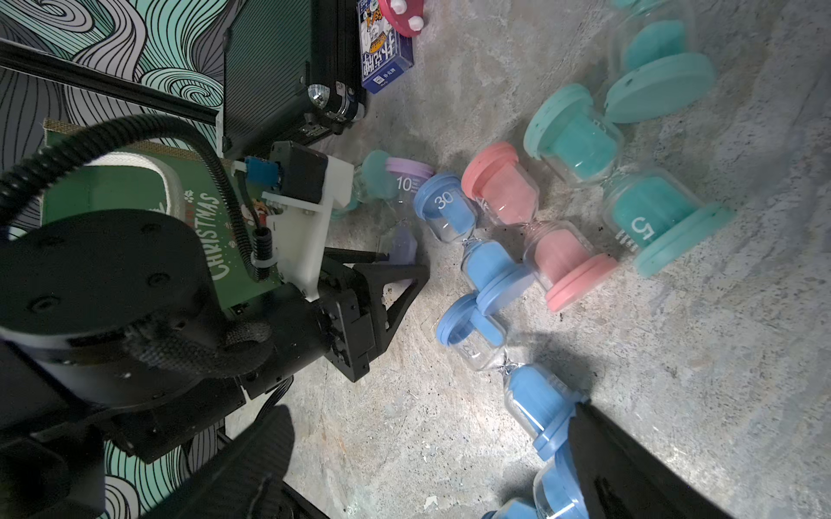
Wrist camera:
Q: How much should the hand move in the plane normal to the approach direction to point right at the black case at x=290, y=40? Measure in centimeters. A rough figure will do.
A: left: 15 centimeters; up: 14 centimeters
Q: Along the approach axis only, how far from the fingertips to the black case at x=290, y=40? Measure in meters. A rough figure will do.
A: 0.33 meters
